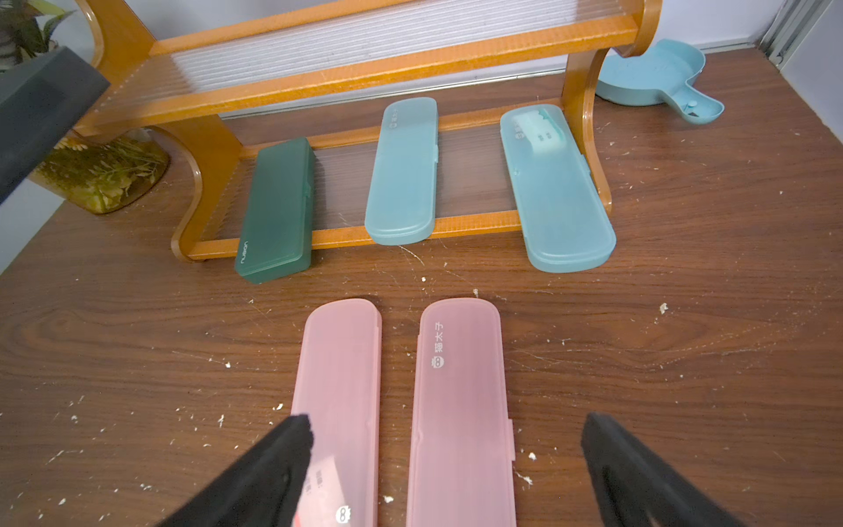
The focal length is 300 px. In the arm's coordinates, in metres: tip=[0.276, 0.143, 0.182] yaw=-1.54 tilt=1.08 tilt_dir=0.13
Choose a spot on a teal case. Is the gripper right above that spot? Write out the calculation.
Teal case: at (276, 235)
Spot straight below the gripper: (472, 462)
Offset right in the picture ≈ -0.200 m
Offset up in the picture ≈ 0.198 m
Picture right, in the arm's axes = (cos(yaw), sin(yaw)) = (cos(-1.54), sin(-1.54)) = (0.031, -1.000)
Picture up, in the arm's axes = (-sin(yaw), cos(yaw)) = (1.000, 0.031)
Move = offset right × picture right + offset up × picture up = -0.200 × (0.031, -1.000) + 0.198 × (1.000, 0.031) = (0.192, 0.206) m
Goal = tip + move = (0.276, 0.143) + (0.192, 0.206) = (0.468, 0.349) m
Distance to move = √(0.192² + 0.206²) = 0.282 m
Lined up (within 0.02 m)? 0.282 ≥ 0.02, so no
